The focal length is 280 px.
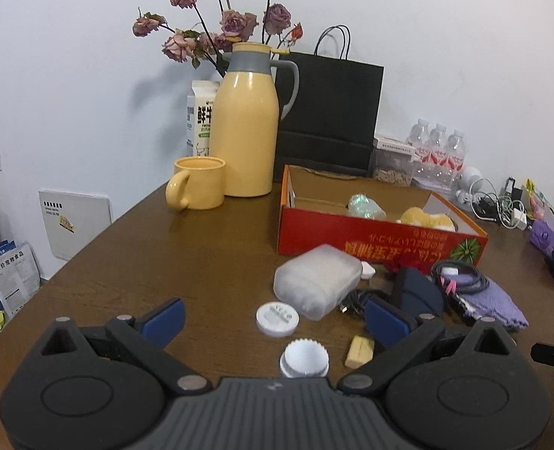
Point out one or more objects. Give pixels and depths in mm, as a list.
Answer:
- brown bench (187, 265): 339 mm

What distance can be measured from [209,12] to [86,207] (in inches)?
32.06

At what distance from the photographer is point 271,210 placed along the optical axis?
1.722 feet

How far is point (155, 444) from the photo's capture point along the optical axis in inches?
1.43

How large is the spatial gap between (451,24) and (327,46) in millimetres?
416

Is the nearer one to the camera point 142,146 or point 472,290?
point 472,290

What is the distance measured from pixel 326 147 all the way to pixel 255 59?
27.7 cm

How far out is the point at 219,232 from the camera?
0.425 metres

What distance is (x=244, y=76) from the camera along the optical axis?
488mm

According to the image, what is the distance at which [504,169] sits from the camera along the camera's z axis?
726 mm

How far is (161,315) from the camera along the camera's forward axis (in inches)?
4.33

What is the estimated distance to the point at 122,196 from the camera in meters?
0.888

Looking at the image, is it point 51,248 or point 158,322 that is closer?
point 158,322

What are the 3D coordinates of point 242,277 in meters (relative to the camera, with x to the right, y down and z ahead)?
(-0.041, 0.062, 0.331)

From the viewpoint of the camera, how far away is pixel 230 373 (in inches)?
8.15

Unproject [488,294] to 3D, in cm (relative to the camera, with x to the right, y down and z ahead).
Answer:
(27.6, 8.9, 28.5)

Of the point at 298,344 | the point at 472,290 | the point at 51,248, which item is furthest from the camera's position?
the point at 51,248

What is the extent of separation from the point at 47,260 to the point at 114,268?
120.4 cm
